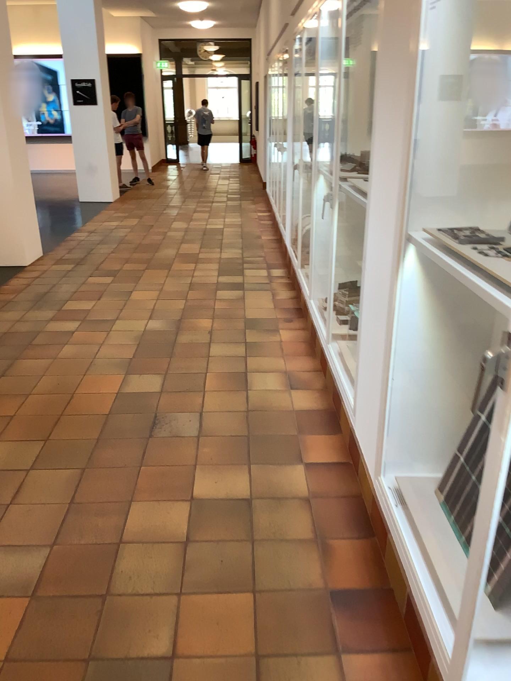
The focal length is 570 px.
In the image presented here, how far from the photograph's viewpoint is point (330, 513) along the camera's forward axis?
7.64 feet

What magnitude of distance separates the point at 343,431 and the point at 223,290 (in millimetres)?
2340

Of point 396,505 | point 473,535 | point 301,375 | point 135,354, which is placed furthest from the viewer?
point 135,354

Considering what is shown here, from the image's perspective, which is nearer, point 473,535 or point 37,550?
point 473,535

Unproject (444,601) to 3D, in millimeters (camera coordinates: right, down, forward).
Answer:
(557, 786, 1664)

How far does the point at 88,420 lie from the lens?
3.04 metres

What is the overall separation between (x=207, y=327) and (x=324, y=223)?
1.18m

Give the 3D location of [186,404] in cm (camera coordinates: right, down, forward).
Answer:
(-38, 40, 321)

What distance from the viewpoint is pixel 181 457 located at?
270 cm

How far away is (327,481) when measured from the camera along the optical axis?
99.6 inches

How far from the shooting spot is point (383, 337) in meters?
2.07

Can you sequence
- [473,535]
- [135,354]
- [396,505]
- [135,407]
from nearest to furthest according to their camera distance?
[473,535]
[396,505]
[135,407]
[135,354]

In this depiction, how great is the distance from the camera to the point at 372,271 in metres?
2.06

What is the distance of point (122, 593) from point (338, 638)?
74 centimetres

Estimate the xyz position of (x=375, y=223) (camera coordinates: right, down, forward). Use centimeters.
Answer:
(43, -39, 201)

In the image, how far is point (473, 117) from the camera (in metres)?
1.74

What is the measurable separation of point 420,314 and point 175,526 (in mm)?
1257

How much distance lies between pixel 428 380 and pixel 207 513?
1.03 meters

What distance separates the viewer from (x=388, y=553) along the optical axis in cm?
201

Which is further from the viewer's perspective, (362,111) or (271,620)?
(362,111)

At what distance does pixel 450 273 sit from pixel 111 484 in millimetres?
1722

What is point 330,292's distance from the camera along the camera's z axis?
4191mm

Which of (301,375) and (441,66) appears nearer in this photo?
(441,66)
